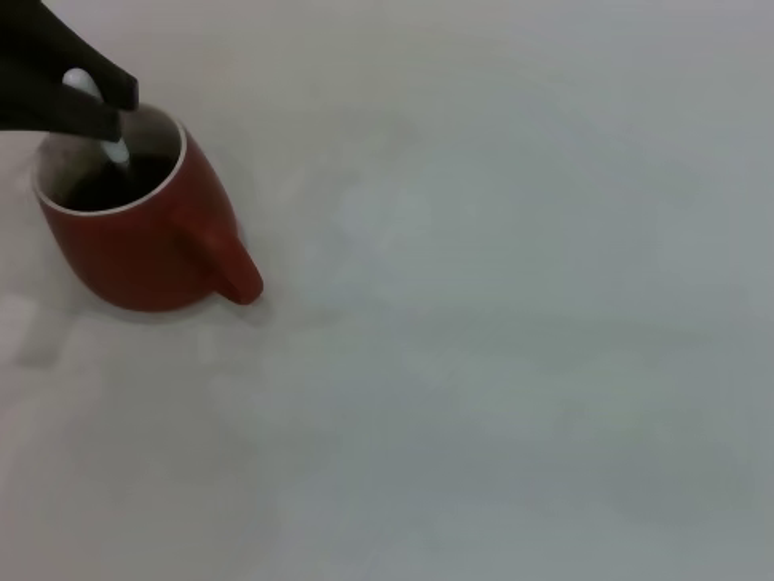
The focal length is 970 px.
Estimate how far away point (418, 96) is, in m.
0.665
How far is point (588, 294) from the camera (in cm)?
58.1
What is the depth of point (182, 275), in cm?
54.8
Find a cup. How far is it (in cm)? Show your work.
Pixel: (163, 251)
Endpoints: (64, 255), (223, 188)
Apparent size = √((223 − 64)² + (255 − 188)²) = 173 px
Real size ≈ 9.1 cm
Depth = focal length × real size / apparent size = 970 × 9.1 / 173 = 51.0 cm
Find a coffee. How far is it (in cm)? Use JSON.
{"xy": [110, 187], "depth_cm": 56.0}
